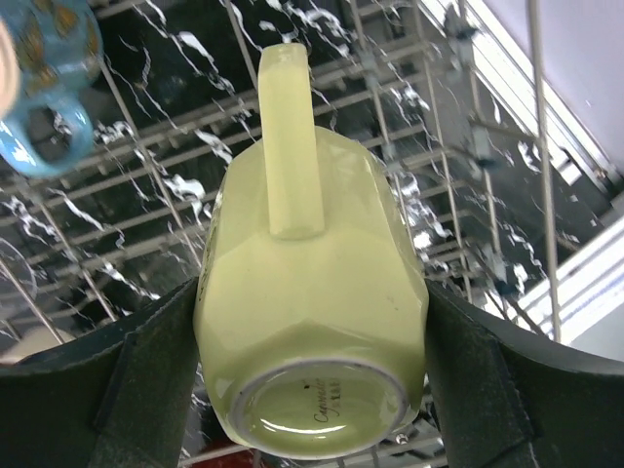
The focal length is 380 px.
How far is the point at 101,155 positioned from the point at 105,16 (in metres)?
0.117

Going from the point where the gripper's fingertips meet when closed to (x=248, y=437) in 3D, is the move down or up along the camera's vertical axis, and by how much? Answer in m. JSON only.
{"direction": "down", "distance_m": 0.035}

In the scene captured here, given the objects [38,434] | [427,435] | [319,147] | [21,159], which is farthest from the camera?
[427,435]

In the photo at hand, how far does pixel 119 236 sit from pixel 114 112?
121 millimetres

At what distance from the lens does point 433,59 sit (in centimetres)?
32.6

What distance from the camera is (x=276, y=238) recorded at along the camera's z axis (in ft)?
0.328

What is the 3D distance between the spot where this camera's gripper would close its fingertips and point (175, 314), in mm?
53

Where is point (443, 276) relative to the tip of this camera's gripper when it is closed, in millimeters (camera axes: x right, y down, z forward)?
(138, 22, 259)

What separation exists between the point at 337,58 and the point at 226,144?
4.89 inches

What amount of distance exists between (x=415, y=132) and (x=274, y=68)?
269mm

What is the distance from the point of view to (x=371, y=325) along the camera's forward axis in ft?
0.298

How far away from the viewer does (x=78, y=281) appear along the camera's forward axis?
15.87 inches

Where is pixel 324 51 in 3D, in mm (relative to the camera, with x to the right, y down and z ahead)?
(7, -159, 323)

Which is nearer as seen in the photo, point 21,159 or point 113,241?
point 21,159

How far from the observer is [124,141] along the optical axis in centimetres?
34.9

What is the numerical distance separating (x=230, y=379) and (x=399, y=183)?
1.011 feet

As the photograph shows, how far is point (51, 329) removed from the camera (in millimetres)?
369

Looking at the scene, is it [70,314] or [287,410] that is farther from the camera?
[70,314]

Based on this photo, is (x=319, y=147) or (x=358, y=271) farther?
(x=319, y=147)

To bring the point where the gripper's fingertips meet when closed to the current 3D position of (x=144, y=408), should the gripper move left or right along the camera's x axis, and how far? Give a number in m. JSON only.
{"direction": "left", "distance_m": 0.041}

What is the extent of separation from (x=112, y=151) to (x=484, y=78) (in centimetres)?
34.5

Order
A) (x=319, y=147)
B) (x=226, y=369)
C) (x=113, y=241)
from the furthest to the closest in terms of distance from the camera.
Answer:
(x=113, y=241)
(x=319, y=147)
(x=226, y=369)

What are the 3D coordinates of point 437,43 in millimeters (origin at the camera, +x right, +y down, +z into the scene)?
(103, -166, 322)

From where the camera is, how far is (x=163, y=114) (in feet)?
1.119

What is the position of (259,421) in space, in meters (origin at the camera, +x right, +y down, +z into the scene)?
(-0.015, 0.050, 0.102)

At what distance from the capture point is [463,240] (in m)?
0.393

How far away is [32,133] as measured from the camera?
23.0cm
